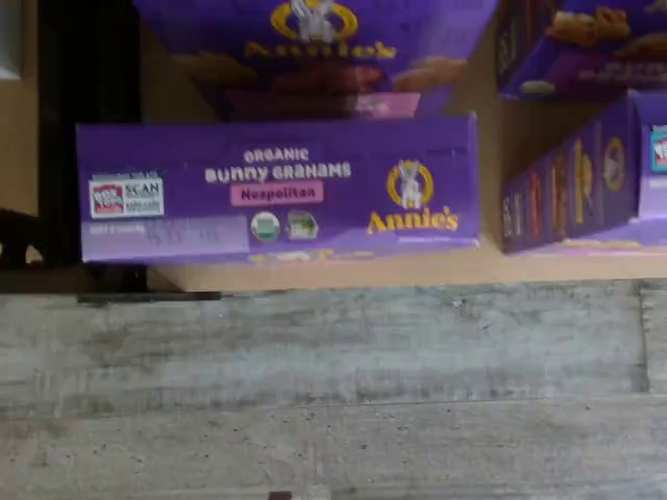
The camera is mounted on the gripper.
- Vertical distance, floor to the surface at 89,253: 27.6 centimeters
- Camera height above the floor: 48.6 centimeters
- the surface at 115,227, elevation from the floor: 27.6 centimeters
